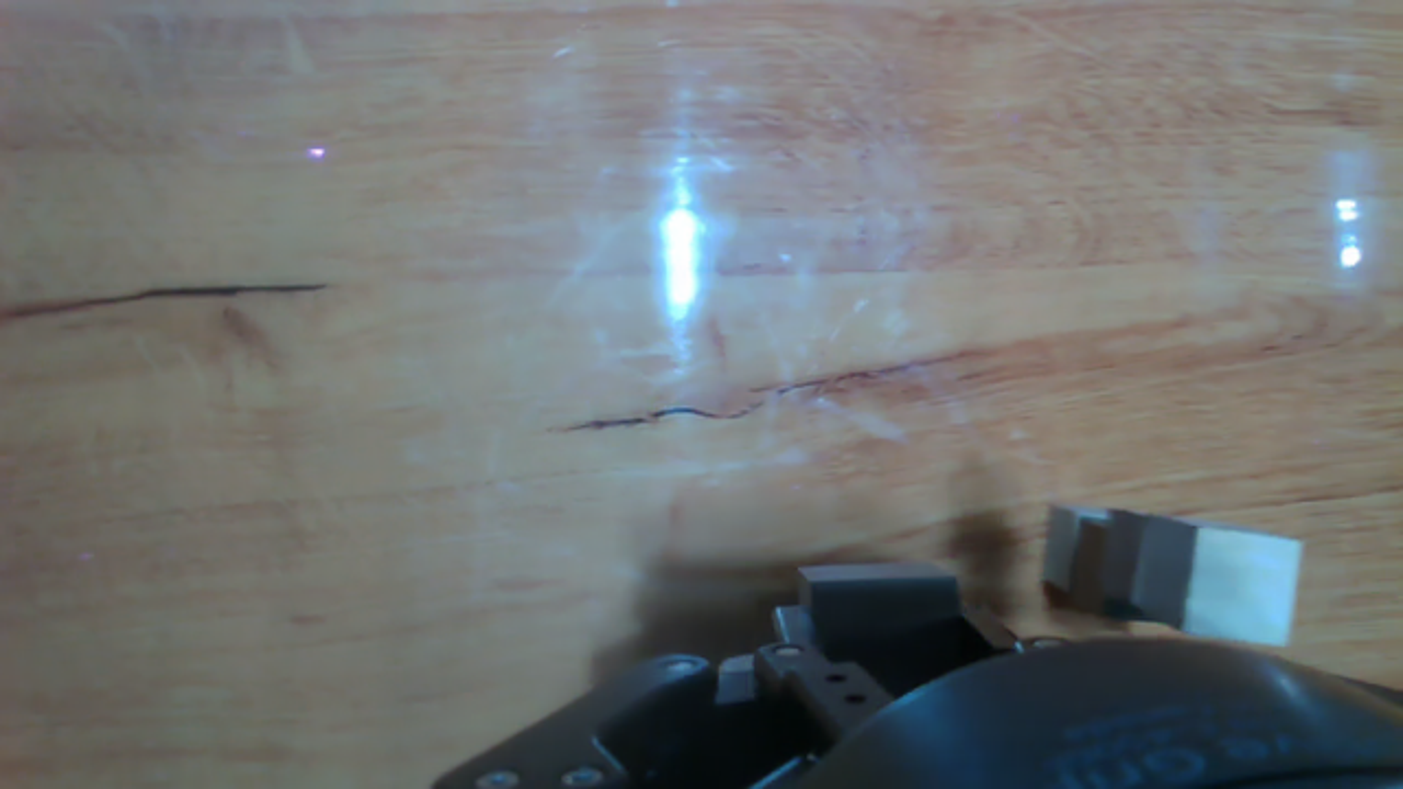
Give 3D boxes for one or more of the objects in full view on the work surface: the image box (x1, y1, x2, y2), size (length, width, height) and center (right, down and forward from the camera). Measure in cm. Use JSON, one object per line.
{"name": "silver and white block", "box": [1043, 506, 1302, 647], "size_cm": [3.9, 3.1, 11.8], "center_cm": [14.7, 5.6, 33.1]}

